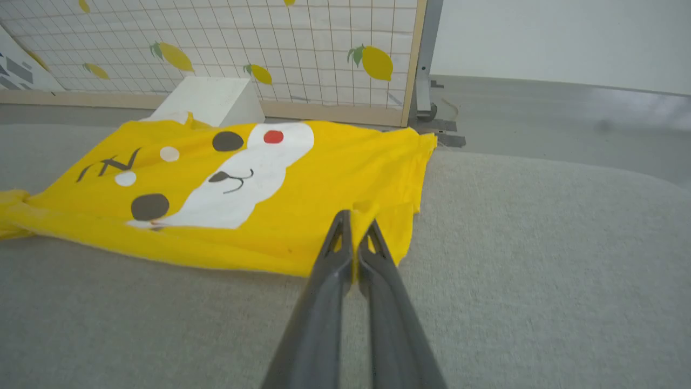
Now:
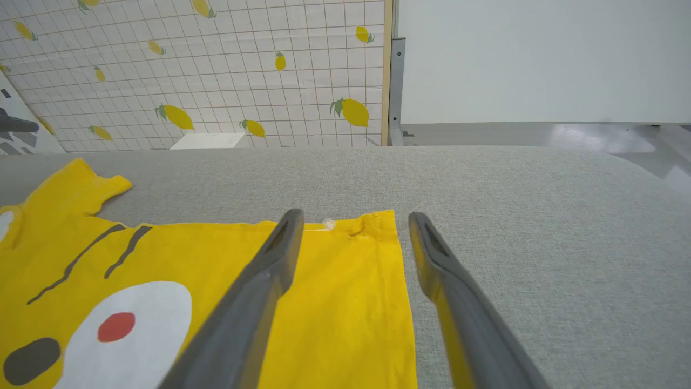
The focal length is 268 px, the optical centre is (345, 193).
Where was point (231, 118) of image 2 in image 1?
[233, 61]
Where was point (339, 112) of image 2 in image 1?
[358, 62]
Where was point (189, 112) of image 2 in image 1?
[187, 52]
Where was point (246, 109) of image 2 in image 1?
[251, 52]
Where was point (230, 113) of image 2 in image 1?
[233, 56]
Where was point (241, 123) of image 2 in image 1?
[245, 67]
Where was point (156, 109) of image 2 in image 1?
[151, 47]
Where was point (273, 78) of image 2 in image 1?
[281, 15]
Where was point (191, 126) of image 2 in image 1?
[191, 68]
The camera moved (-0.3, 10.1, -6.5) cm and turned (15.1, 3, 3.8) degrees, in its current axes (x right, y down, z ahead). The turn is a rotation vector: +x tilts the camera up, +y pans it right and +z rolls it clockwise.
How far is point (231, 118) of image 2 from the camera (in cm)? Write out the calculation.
Match in image 1: (233, 61)
Lens distortion: small
With the camera's turn undone = (233, 61) rotated by (-15.1, -3, -3.8) degrees = (221, 146)
Shift in y = 146 - 118 = 28 px
Pixels from centre = 146 - 193 = -47 px
Depth = (focal length * move down - pixels from centre * move ahead) / shift = (268 * 10.1 - (-47) * (-6.5)) / 28 = (2706.8 - 305.5) / 28 = 2401.3 / 28 = 85.8 cm
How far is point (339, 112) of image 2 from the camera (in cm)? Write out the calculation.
Match in image 1: (358, 62)
Lens distortion: small
With the camera's turn undone = (358, 62) rotated by (-15.1, -3, -3.8) degrees = (338, 141)
Shift in y = 141 - 112 = 29 px
Pixels from centre = 141 - 193 = -52 px
Depth = (focal length * move down - pixels from centre * move ahead) / shift = (268 * 10.1 - (-52) * (-6.5)) / 29 = (2706.8 - 338) / 29 = 2368.8 / 29 = 81.7 cm
